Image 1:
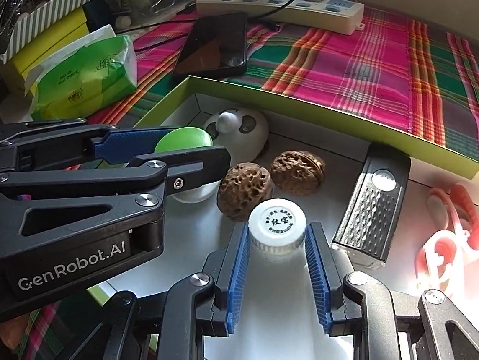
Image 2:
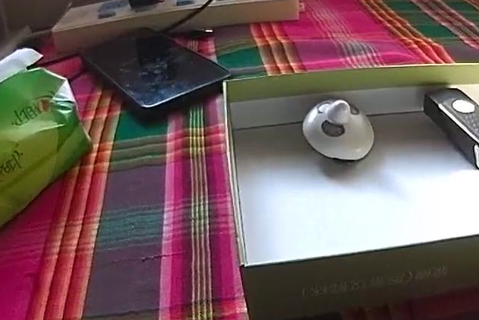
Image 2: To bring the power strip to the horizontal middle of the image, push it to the right.
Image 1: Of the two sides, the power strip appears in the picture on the right.
